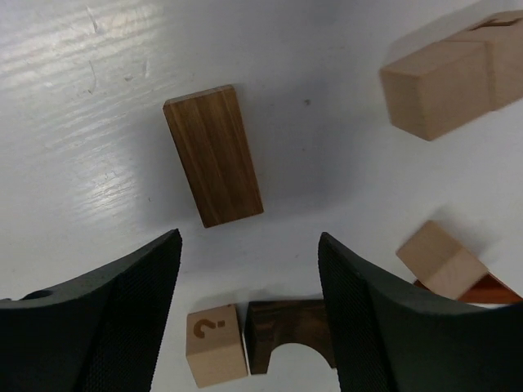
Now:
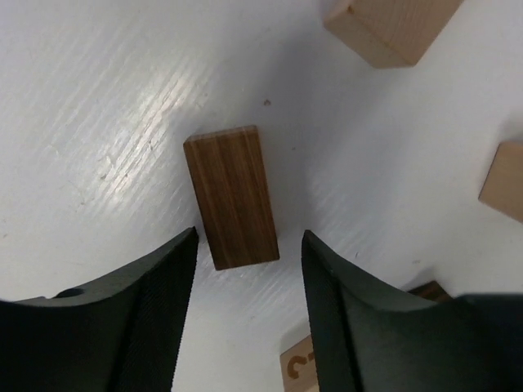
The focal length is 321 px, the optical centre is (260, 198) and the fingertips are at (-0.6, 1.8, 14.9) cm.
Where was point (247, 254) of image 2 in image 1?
[233, 209]
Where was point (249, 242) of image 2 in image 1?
[234, 198]
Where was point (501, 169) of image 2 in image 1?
[422, 239]
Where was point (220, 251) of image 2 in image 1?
[207, 210]
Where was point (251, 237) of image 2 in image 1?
[236, 193]
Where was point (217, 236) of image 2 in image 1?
[204, 196]
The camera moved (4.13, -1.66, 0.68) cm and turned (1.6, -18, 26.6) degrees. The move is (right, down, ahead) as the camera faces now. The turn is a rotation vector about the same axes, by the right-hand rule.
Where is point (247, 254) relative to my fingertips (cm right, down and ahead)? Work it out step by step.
Match in image 1: (233, 209)
Lens distortion: small
Without the rotation = (233, 209) rotated by (-1.6, 18, -26.6) degrees = (342, 206)
Shift in x = 342 - 247 = 95 px
Pixels from centre = 342 - 260 = 82 px
Depth = (focal length * move right - pixels from centre * move ahead) / shift = (321 * 4.13 - 82 * 0.68) / 95 = (1325.73 - 55.76) / 95 = 1269.97 / 95 = 13.4 cm
Right of the camera = (x - centre x) * depth / focal length = (247 - 260) * 13.4 / 321 = -0.5 cm
Down from the camera = (y - centre y) * depth / focal length = (254 - 198) * 13.4 / 321 = 2.3 cm
From the fingertips = (right, down, depth) - fingertips = (-0.5, 2.3, 13.4) - (-0.6, 1.8, 14.9) = (0.1, 0.5, -1.5) cm
Would the fingertips close on that exact spot? yes
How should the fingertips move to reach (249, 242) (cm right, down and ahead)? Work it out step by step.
Match in image 1: (234, 198)
Lens distortion: small
Without the rotation = (234, 198) rotated by (-1.6, 18, -26.6) degrees = (338, 195)
Shift in x = 338 - 249 = 89 px
Pixels from centre = 338 - 260 = 78 px
Depth = (focal length * move right - pixels from centre * move ahead) / shift = (321 * 4.13 - 78 * 0.68) / 89 = (1325.73 - 53.04) / 89 = 1272.69 / 89 = 14.3 cm
Right of the camera = (x - centre x) * depth / focal length = (249 - 260) * 14.3 / 321 = -0.5 cm
Down from the camera = (y - centre y) * depth / focal length = (242 - 198) * 14.3 / 321 = 2.0 cm
From the fingertips = (right, down, depth) - fingertips = (-0.5, 2.0, 14.3) - (-0.6, 1.8, 14.9) = (0.1, 0.2, -0.6) cm
Would the fingertips close on that exact spot? yes
